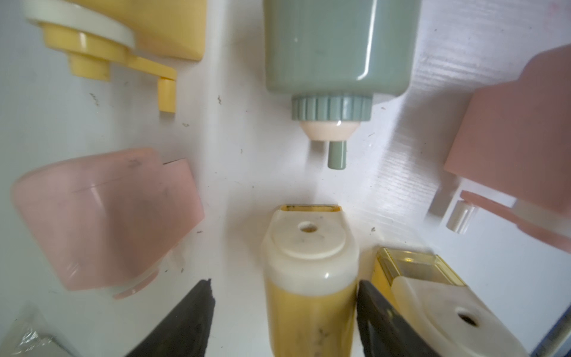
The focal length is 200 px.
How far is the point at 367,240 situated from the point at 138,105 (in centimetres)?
20.8

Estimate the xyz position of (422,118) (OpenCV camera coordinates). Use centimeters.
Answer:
(9.1, -3.7, 13.2)

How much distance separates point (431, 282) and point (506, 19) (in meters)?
0.15

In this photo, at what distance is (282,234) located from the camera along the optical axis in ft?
0.31

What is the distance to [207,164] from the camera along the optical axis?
0.528 feet

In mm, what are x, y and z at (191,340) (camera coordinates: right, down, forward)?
(-35, 58, 75)

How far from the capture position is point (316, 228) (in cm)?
9.7

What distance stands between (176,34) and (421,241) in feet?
0.69

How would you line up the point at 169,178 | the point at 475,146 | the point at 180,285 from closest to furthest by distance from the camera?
the point at 475,146, the point at 169,178, the point at 180,285

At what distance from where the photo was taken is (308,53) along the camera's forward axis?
64 millimetres

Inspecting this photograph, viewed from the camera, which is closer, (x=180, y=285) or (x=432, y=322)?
(x=432, y=322)

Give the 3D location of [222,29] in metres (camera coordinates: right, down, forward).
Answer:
(-0.043, -0.095, 0.136)

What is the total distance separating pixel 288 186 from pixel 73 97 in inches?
7.51

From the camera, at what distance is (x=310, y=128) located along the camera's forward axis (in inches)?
3.24

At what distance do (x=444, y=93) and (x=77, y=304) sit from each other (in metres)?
0.40

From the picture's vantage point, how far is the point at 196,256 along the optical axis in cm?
18.5

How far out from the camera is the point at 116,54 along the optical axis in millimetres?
91

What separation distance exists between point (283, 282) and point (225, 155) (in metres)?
0.10

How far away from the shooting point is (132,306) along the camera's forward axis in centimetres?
21.3

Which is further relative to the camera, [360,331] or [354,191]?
[354,191]

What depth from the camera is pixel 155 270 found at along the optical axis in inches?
4.87

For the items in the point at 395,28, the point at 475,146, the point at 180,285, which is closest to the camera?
the point at 395,28

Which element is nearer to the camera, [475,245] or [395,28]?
[395,28]
